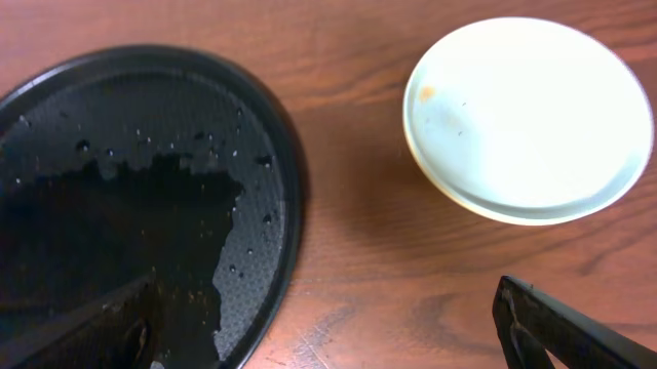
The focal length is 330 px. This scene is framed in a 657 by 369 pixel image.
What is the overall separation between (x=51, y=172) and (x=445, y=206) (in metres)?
0.366

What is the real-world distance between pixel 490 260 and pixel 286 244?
0.160 metres

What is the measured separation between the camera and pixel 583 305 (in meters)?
0.239

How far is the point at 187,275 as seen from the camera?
275 mm

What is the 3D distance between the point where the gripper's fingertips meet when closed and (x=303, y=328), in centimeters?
17.7

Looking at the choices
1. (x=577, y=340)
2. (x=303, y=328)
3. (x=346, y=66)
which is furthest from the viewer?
(x=346, y=66)

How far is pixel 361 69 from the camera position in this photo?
0.324 meters

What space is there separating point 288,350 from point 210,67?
0.877 ft

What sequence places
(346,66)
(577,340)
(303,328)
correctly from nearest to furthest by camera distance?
(577,340) < (303,328) < (346,66)

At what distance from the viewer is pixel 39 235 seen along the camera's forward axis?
29.9 cm

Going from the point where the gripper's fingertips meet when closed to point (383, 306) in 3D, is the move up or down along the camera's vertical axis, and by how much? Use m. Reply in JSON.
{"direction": "down", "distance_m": 0.060}

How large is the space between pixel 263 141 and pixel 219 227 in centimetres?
8.5

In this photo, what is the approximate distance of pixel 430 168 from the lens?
0.865 feet

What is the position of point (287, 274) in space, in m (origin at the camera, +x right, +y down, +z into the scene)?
(-0.030, 0.073, 0.265)

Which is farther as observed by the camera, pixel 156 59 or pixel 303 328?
pixel 156 59

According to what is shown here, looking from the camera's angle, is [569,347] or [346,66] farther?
[346,66]

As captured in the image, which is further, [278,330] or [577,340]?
[278,330]

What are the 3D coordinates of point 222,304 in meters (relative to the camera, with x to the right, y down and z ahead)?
(-0.082, 0.097, 0.265)

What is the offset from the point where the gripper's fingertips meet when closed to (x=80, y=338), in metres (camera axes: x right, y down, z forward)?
(-0.048, -0.004, -0.030)

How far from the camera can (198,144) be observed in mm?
313

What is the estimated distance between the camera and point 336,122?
308 millimetres

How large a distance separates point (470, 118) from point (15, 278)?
16.56 inches

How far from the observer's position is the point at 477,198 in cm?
26.4

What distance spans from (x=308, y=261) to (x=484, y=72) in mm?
229

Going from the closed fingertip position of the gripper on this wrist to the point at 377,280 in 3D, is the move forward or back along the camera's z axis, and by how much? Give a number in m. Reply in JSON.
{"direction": "forward", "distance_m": 0.165}

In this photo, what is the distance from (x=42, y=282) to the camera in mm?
284

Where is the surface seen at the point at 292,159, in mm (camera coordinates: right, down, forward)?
(-29, -21, 293)
